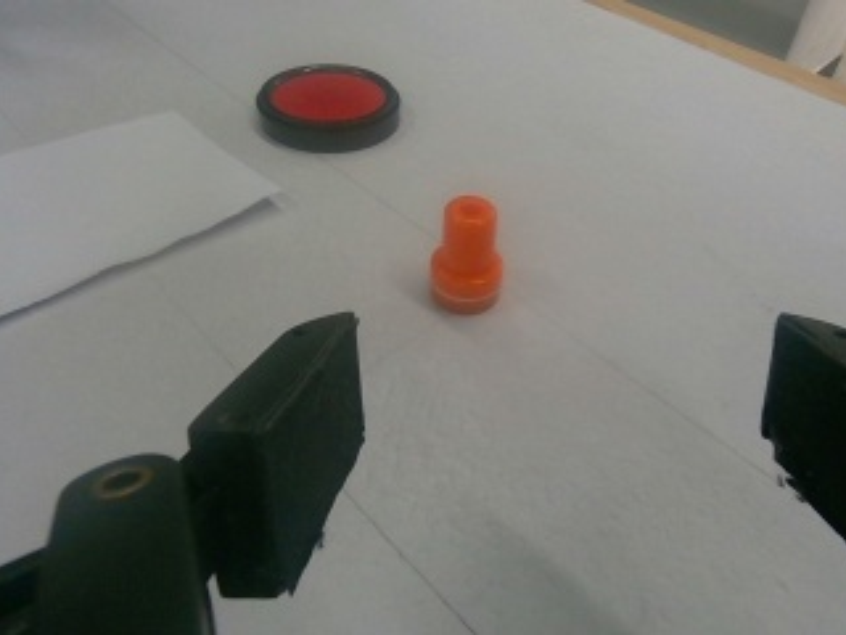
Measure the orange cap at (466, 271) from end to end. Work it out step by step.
Actual size ≈ 4.0 cm
Opposite edges: (466, 197), (466, 313)
Size in the image = 313 - 197 = 116 px
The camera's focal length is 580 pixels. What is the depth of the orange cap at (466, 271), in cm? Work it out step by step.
Distance from the camera = focal length × actual size / size in the image = 580 × 4.0 / 116 = 20.0 cm
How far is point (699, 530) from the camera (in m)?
0.16
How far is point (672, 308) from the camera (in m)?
0.22
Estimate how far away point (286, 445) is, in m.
0.07
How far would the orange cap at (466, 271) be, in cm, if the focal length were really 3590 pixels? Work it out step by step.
Distance from the camera = focal length × actual size / size in the image = 3590 × 4.0 / 116 = 123.8 cm
